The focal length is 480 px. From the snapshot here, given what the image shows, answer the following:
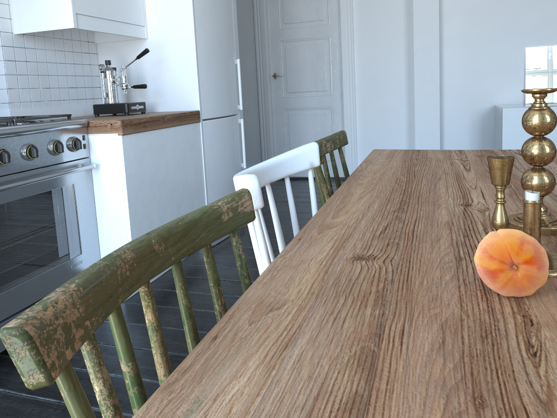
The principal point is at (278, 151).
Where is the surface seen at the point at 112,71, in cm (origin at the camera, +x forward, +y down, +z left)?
(276, -47, 96)

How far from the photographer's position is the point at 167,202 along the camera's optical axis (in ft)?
8.42

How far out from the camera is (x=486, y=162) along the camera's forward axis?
1.54 meters

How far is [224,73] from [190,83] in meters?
0.37

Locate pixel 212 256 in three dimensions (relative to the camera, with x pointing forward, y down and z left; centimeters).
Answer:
(68, 15, 9)

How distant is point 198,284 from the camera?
2.48 meters

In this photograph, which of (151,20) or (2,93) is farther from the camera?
(151,20)

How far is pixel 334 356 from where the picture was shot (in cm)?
47

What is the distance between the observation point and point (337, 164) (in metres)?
5.07

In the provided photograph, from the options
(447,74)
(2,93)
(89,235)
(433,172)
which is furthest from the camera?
(447,74)

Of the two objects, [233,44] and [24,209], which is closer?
[24,209]

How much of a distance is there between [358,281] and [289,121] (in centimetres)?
455

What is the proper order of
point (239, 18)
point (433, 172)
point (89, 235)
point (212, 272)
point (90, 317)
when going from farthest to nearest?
1. point (239, 18)
2. point (89, 235)
3. point (433, 172)
4. point (212, 272)
5. point (90, 317)

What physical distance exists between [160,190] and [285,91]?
2859mm

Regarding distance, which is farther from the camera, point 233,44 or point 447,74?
point 447,74

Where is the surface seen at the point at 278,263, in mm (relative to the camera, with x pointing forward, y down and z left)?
(726, 169, 0)

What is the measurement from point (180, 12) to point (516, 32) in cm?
312

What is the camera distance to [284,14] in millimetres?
5024

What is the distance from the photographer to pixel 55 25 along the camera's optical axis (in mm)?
2387

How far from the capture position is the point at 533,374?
43 cm

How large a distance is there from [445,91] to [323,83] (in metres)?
1.21

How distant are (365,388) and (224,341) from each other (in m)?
0.16

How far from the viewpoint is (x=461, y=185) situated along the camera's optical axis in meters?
1.22
